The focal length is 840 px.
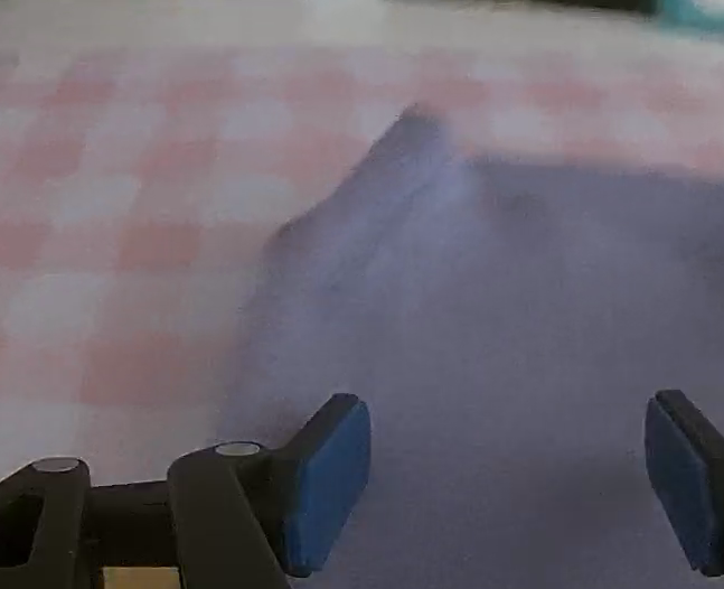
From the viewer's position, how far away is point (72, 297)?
0.767 ft

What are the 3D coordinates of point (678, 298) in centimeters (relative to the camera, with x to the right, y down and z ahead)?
(8.7, 0.2, 21.9)

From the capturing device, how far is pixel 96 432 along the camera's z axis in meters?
0.20

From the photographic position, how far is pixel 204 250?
0.829ft

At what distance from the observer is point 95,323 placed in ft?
0.74

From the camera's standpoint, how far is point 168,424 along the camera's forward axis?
0.656 ft

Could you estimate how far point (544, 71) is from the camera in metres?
0.36

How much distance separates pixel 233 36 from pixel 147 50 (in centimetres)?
4.2

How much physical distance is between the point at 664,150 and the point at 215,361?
0.20m

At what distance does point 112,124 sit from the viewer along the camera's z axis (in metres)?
0.31

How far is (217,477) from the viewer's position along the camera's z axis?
95 millimetres

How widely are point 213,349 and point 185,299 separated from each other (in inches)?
0.85

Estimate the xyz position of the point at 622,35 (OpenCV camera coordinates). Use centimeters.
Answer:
(13.2, -13.3, 40.0)

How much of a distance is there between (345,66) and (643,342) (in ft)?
0.67

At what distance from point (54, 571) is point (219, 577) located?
0.055 feet

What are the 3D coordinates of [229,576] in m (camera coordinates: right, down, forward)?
(-0.013, 0.027, 0.076)

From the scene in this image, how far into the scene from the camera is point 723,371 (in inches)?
7.71
